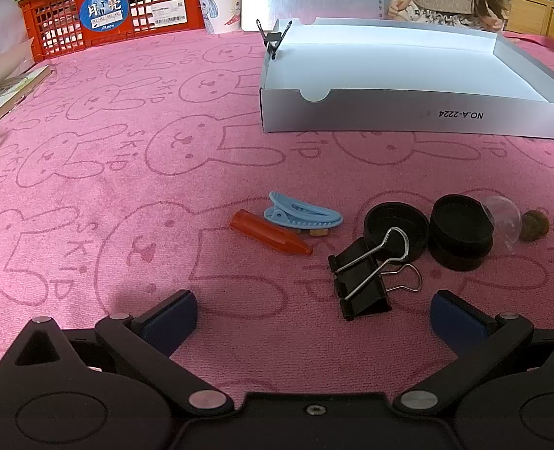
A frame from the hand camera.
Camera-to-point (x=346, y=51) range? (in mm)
Around 369 millimeters.
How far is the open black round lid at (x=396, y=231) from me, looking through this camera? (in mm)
The open black round lid at (x=396, y=231) sits about 168 millimeters away.
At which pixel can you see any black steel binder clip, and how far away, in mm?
(x=362, y=278), 156 millimeters
